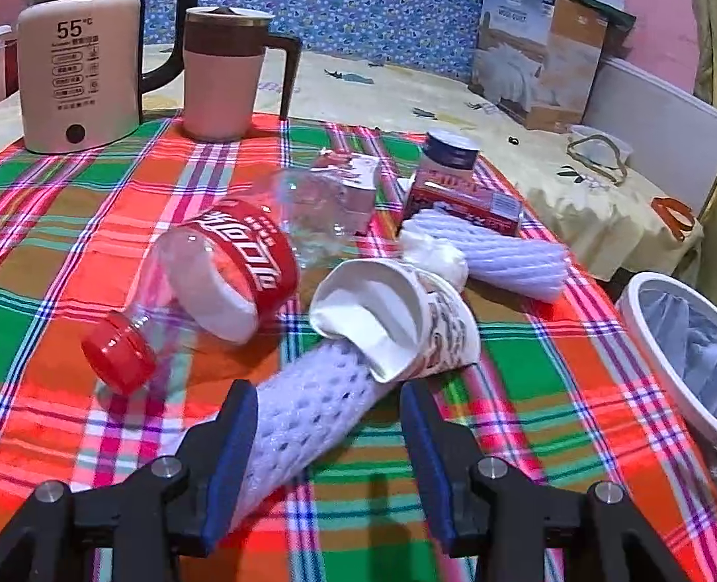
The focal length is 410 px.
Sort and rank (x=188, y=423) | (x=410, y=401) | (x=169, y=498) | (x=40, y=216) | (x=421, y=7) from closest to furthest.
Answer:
(x=169, y=498) → (x=410, y=401) → (x=188, y=423) → (x=40, y=216) → (x=421, y=7)

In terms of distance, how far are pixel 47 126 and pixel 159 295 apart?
31.2cm

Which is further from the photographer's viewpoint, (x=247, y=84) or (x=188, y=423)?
(x=247, y=84)

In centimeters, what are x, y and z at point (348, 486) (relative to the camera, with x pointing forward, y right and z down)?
(14.6, -0.3, 7.6)

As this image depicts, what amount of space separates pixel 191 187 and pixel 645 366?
1.205 ft

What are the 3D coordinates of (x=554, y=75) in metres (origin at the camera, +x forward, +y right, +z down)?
(1.112, 0.669, -0.710)

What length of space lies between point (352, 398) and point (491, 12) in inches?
61.91

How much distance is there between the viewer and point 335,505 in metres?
0.138

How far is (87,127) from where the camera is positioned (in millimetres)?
309

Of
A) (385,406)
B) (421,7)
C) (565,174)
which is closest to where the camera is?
(385,406)

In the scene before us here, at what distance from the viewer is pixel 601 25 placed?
3.289 feet

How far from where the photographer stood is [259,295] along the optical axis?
16.0cm

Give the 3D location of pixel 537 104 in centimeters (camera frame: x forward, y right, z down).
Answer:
(117.4, 61.1, -61.7)

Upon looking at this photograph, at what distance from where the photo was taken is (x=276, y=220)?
0.580 feet

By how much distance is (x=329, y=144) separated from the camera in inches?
16.20

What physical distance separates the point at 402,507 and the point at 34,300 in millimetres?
210

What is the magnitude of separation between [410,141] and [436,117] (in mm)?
538

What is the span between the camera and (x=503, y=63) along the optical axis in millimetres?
1235

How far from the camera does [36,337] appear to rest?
15.5 centimetres

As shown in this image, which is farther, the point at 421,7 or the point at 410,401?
the point at 421,7

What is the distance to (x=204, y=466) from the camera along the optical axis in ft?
0.253

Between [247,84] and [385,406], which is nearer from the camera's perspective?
[385,406]

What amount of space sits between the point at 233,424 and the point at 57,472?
9.3cm
